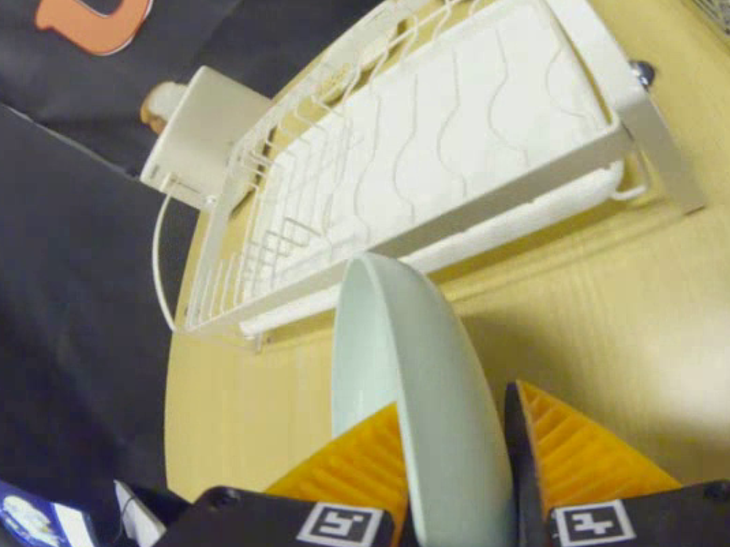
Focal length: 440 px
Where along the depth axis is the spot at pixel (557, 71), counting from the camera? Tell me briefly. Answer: Approximately 0.234 m.
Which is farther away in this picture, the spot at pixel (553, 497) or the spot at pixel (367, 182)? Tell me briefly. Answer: Probably the spot at pixel (367, 182).
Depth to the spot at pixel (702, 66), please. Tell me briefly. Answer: Approximately 0.156 m.
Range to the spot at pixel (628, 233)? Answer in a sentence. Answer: Its depth is about 0.177 m.
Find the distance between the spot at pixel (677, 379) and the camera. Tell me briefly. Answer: About 0.140 m from the camera.
